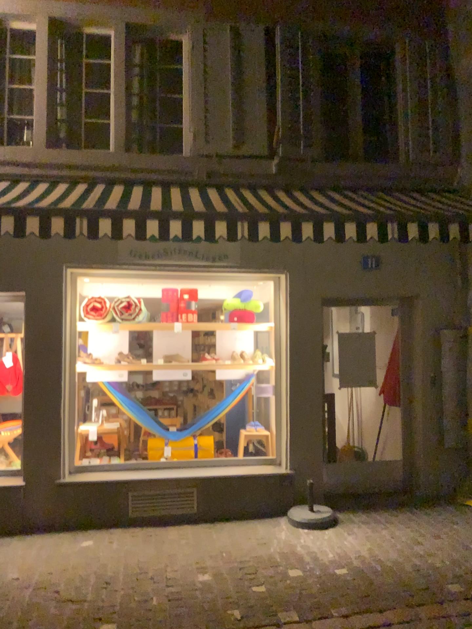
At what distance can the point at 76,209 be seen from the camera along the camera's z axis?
3.97 meters

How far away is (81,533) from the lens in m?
4.81

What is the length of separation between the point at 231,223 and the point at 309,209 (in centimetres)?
78

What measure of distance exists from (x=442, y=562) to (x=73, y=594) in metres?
2.70

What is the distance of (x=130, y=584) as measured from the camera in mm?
3746

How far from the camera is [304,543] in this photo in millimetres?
4375

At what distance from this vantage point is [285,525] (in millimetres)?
4785

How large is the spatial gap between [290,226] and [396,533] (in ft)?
9.20

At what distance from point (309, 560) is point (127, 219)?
9.65 feet

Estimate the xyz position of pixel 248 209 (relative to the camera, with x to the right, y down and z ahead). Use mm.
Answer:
(109, -812, 4328)

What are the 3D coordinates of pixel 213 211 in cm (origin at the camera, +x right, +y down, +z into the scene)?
(-17, -77, 418)

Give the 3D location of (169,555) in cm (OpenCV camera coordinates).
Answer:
(-52, 199, 423)

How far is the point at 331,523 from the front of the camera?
473 cm

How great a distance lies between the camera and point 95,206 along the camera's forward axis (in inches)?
161

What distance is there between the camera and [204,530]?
4781 millimetres

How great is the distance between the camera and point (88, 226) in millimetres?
3791
